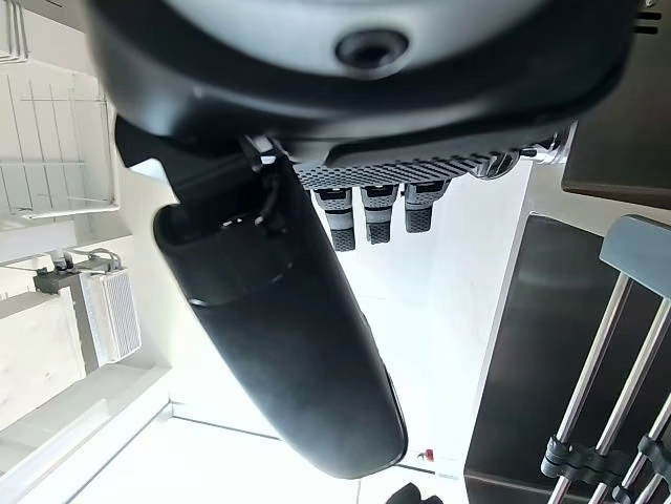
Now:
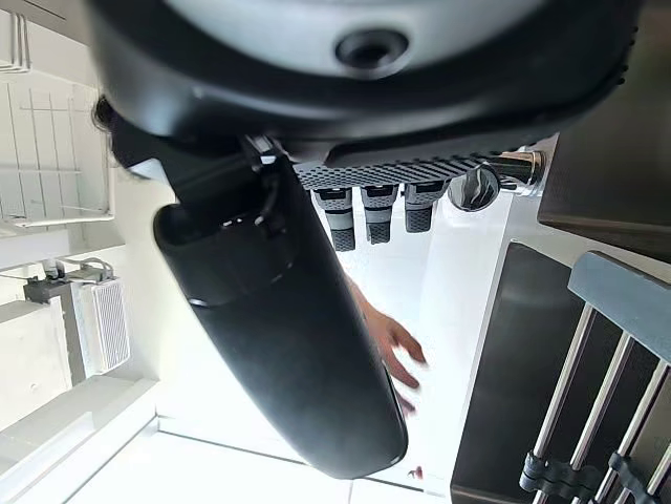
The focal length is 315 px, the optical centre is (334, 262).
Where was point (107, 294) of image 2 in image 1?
[116, 284]
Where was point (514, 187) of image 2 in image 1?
[534, 153]
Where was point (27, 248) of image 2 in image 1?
[35, 239]
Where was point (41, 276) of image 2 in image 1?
[50, 267]
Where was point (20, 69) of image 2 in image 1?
[18, 59]
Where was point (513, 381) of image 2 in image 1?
[531, 363]
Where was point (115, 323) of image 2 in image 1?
[126, 313]
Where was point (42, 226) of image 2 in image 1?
[49, 217]
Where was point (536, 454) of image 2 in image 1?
[559, 438]
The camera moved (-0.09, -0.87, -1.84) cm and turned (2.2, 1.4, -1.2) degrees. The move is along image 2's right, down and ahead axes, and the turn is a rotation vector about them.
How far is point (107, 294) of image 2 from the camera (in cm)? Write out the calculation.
In image 1: (116, 284)
Lens distortion: small
Corrected for the turn = (116, 284) rotated by (-2.2, -1.4, 1.2) degrees = (103, 292)
Disparity in x = 103 - 107 = -4 px, too small to triangulate
Estimated depth ~ 128.0 cm
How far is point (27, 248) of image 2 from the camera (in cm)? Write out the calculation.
In image 1: (35, 239)
Lens distortion: small
Corrected for the turn = (35, 239) rotated by (-2.2, -1.4, 1.2) degrees = (21, 244)
Disparity in x = 21 - 27 = -6 px, too small to triangulate
Estimated depth ~ 109.6 cm
